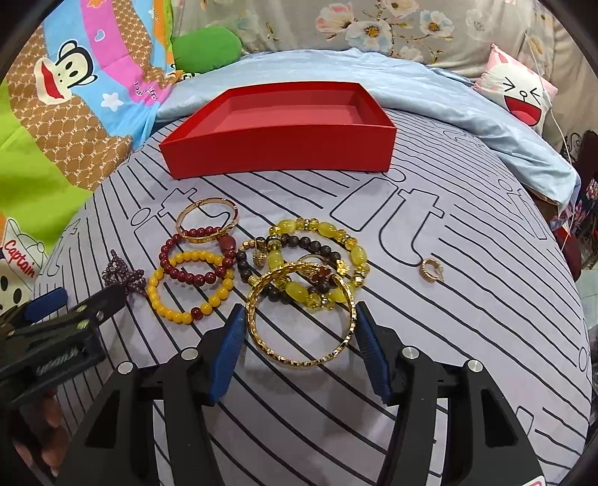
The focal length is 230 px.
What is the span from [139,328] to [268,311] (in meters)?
0.096

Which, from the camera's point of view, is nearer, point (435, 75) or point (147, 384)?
point (147, 384)

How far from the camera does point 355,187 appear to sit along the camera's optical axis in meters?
0.201

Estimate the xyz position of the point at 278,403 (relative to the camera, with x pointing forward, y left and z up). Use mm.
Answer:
(103, 12, -80)

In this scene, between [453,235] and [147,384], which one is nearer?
[147,384]

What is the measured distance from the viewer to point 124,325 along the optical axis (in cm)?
13.0

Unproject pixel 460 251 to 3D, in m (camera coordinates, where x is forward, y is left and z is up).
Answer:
(0.151, -0.126, 0.000)

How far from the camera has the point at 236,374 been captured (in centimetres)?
11.4

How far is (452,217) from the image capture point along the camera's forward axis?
6.89 inches

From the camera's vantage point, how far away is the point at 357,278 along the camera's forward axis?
14.2cm

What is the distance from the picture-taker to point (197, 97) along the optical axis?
0.367 m

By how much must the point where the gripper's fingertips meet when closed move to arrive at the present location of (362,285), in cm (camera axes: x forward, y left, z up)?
(1.4, -3.9, 1.5)

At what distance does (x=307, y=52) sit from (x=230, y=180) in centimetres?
98.8

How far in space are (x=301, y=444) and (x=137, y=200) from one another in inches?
11.11

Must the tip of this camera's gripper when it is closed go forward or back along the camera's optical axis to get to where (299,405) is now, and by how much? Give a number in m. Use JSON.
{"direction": "back", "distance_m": 0.027}

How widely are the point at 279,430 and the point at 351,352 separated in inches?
2.32

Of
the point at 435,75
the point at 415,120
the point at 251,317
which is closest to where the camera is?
the point at 251,317

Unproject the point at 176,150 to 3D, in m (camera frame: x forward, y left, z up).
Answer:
(0.201, 0.130, 0.106)

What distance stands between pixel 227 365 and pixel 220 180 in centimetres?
19.1

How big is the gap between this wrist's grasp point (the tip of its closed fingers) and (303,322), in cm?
0.5

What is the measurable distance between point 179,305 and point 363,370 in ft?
0.406

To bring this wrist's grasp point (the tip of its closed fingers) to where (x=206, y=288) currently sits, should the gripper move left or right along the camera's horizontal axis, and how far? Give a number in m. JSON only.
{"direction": "left", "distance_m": 0.065}

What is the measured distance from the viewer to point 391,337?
8.5 centimetres

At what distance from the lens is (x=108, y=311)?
103 millimetres

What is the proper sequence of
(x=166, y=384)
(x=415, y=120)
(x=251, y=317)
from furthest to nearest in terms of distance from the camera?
(x=415, y=120)
(x=251, y=317)
(x=166, y=384)

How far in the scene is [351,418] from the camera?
0.313ft

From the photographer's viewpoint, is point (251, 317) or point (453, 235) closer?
point (251, 317)
